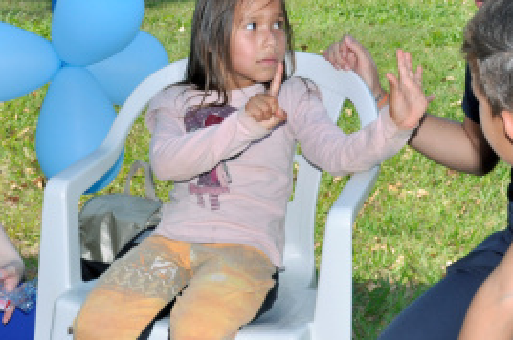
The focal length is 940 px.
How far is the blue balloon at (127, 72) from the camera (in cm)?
375.8
